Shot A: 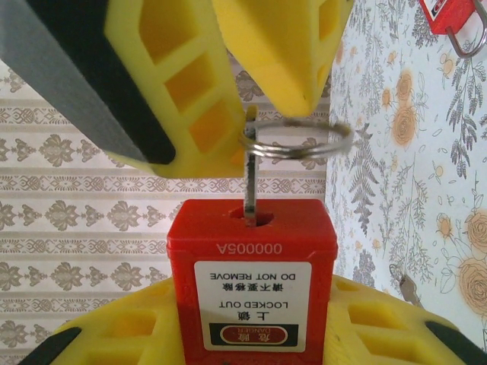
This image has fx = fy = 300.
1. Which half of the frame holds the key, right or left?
Right.
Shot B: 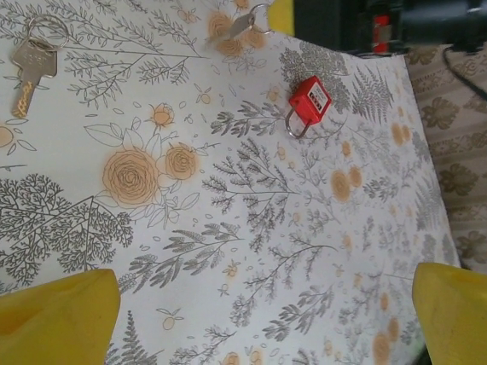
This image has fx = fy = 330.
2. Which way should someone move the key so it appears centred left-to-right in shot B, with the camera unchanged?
Right.
